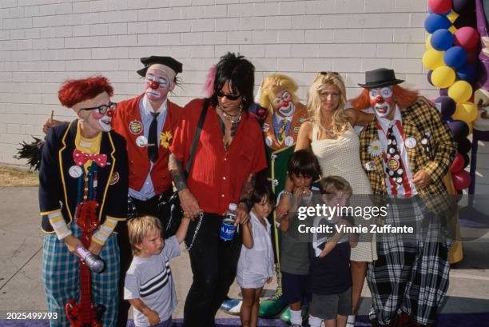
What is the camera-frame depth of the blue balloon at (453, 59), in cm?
477.0
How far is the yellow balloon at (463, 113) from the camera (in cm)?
486.3
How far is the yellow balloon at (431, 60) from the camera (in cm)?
503.5
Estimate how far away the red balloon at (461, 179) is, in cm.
510.9
